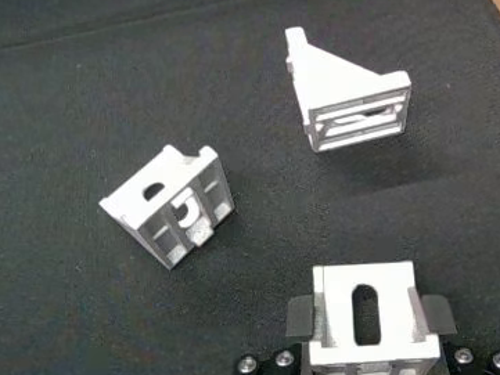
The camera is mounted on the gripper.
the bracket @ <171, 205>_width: 1.4 inches
